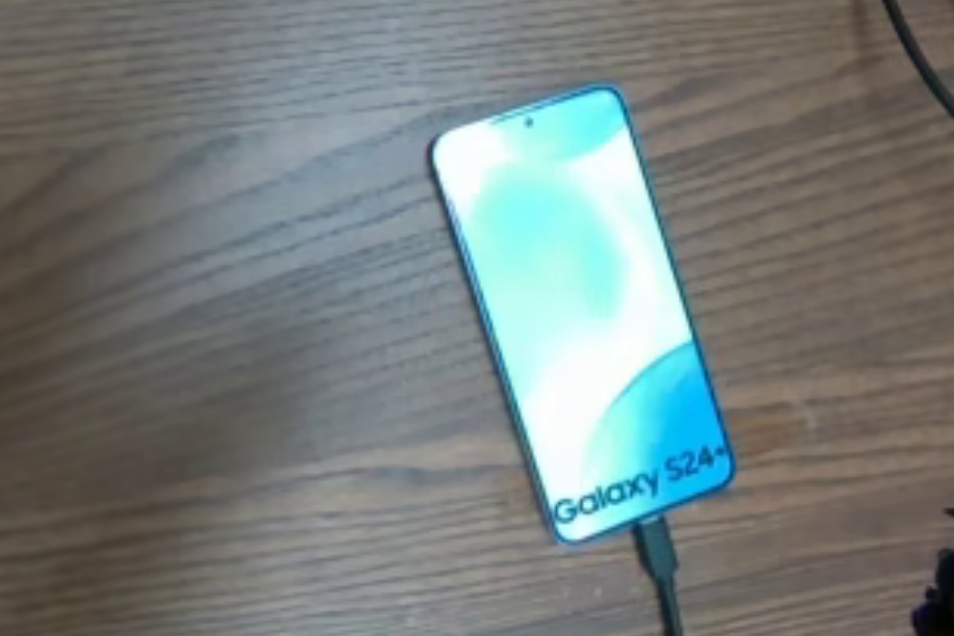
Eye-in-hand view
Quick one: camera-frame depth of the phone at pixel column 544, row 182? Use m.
~0.369m
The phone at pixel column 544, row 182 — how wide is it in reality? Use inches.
~2.9in
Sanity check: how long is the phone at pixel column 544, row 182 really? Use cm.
~15.6cm
